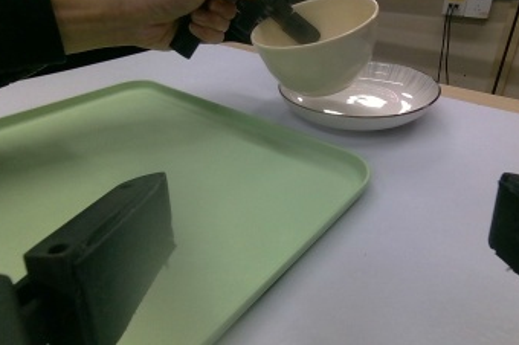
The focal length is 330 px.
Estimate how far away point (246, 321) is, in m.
0.175
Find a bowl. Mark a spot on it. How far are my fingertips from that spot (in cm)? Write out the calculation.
Where the fingertips would meet: at (326, 180), depth ≈ 11.2 cm
Bowl: at (318, 66), depth ≈ 28.9 cm
Forward = object depth − fingertip depth = 28.9 − 11.2 = 17.7 cm
Right of the fingertips ≈ 0.7 cm
Down from the fingertips ≈ -8.9 cm
Distance = √(forward² + right² + down²) = √(17.7² + 0.7² + (-8.9)²) = 19.8 cm
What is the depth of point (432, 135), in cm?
33.6
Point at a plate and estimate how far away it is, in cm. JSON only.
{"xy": [391, 95], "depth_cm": 40.6}
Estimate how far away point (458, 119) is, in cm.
36.1
